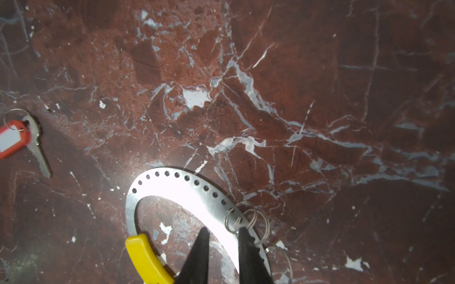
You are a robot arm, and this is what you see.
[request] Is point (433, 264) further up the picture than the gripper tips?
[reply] No.
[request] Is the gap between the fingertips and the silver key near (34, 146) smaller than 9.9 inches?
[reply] Yes.
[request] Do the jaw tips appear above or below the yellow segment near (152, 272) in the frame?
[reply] Above.
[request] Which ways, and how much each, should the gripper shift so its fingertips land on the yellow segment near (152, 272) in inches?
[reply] Left by 2.1 inches / down by 2.2 inches / forward by 0.3 inches.
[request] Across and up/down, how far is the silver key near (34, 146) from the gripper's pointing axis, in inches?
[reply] Left by 6.4 inches / up by 0.9 inches.
